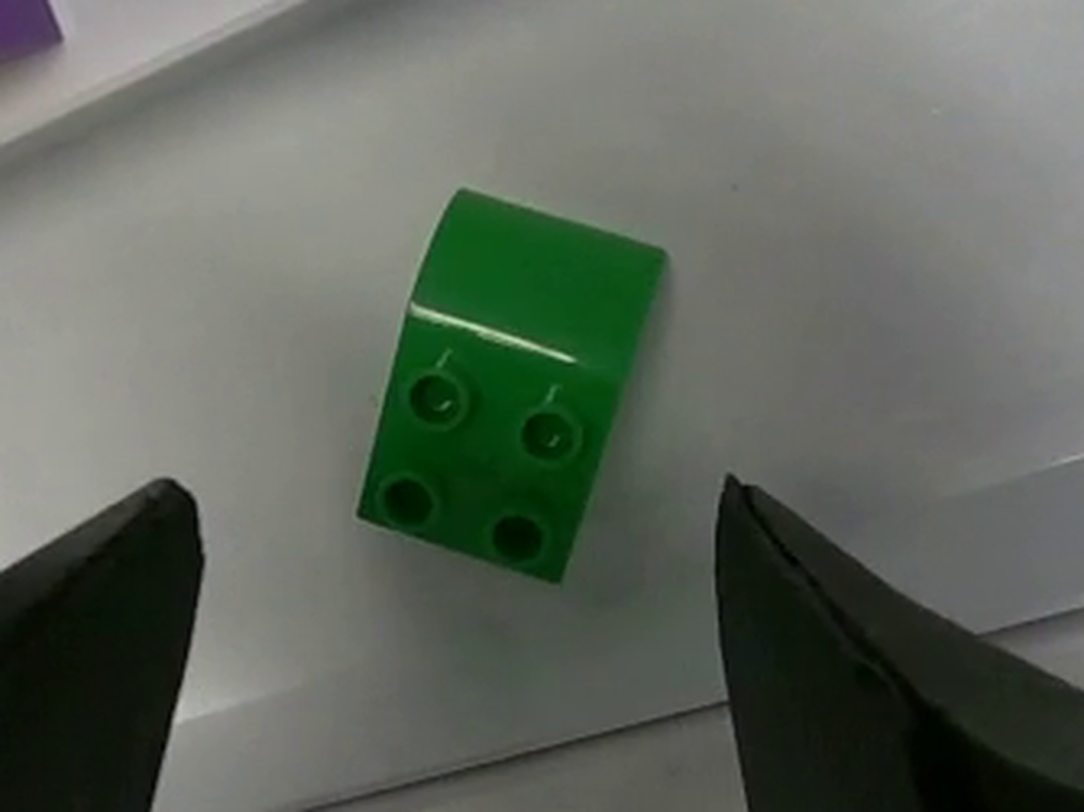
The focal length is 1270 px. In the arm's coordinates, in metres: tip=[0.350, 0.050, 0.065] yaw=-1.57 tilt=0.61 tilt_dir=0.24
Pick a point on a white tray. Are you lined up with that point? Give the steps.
White tray: pixel (1050, 82)
Where the gripper would land if lowered vertically: (499, 426)
Offset right in the picture ≈ 0.072 m
Offset up in the picture ≈ 0.048 m
Picture right, in the arm's axes = (cos(yaw), sin(yaw)) = (cos(-1.57), sin(-1.57)) = (0.001, -1.000)
Picture up, in the arm's axes = (-sin(yaw), cos(yaw)) = (1.000, 0.001)
Move = offset right · picture right + offset up · picture up = 0.072 · (0.001, -1.000) + 0.048 · (1.000, 0.001) = (0.048, -0.072) m
Goal = tip + move = (0.350, 0.050) + (0.048, -0.072) = (0.398, -0.022) m
Length of the move = √(0.048² + (-0.072)²) = 0.087 m
Lined up (within 0.02 m)? 0.087 ≥ 0.02, so no
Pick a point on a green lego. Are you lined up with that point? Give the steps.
Green lego: pixel (532, 302)
Where the gripper would land if lowered vertically: (499, 426)
Offset right in the picture ≈ 0.004 m
Offset up in the picture ≈ 0.017 m
Picture right, in the arm's axes = (cos(yaw), sin(yaw)) = (cos(-1.57), sin(-1.57)) = (0.001, -1.000)
Picture up, in the arm's axes = (-sin(yaw), cos(yaw)) = (1.000, 0.001)
Move = offset right · picture right + offset up · picture up = 0.004 · (0.001, -1.000) + 0.017 · (1.000, 0.001) = (0.017, -0.004) m
Goal = tip + move = (0.350, 0.050) + (0.017, -0.004) = (0.367, 0.046) m
Length of the move = √(0.017² + (-0.004)²) = 0.017 m
Lined up (within 0.02 m)? 0.017 < 0.02, so yes
